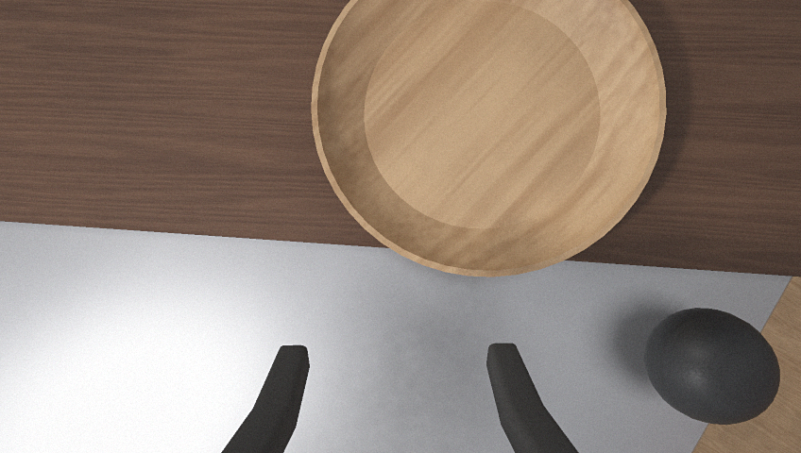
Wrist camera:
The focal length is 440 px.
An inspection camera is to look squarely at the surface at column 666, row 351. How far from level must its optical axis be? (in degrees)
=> about 21 deg
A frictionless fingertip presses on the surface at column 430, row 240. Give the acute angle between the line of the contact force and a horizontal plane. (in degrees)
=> about 55 deg
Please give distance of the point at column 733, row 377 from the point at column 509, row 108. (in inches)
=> about 5 inches
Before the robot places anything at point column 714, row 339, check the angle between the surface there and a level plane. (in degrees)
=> about 39 deg
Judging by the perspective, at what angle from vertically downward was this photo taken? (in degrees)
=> about 6 deg
